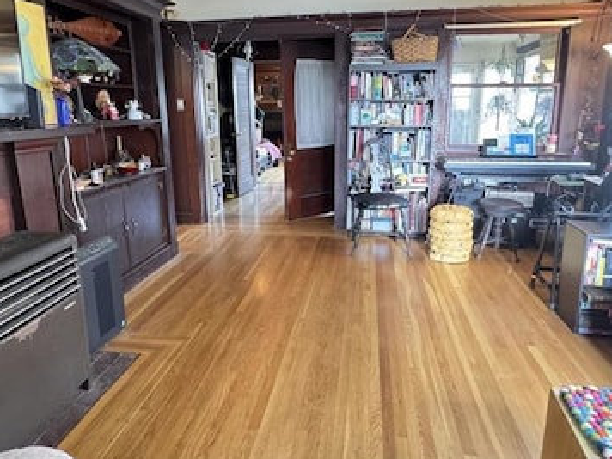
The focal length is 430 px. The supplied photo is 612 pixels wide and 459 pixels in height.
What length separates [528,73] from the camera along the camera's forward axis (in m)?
4.43

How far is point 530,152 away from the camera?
4.41 m

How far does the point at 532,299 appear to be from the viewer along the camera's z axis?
3162mm

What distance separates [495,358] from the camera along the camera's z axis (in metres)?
2.46

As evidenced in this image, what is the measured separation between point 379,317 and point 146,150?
2.43m

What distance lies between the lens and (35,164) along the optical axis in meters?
2.26

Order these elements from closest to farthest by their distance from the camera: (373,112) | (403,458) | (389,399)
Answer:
(403,458) < (389,399) < (373,112)

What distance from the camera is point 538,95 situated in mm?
4414

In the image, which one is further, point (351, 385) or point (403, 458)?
point (351, 385)

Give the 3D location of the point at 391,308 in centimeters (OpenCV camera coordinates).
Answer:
(58, 53, 303)

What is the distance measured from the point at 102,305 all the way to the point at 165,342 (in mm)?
437

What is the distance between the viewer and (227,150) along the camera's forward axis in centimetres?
646

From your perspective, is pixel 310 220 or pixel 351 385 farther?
pixel 310 220

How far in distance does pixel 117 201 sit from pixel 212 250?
1.23m

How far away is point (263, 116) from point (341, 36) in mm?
5282

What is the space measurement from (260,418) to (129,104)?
8.29 feet

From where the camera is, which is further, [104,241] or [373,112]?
[373,112]

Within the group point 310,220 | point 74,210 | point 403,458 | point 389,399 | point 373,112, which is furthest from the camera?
point 310,220

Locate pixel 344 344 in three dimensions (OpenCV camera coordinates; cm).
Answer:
(22, 67, 259)

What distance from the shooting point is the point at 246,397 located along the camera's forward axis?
2.14 m

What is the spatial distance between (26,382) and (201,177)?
3.56 meters

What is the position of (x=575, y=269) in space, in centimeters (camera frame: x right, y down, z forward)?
(169, 23, 276)

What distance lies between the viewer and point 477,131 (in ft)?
15.1
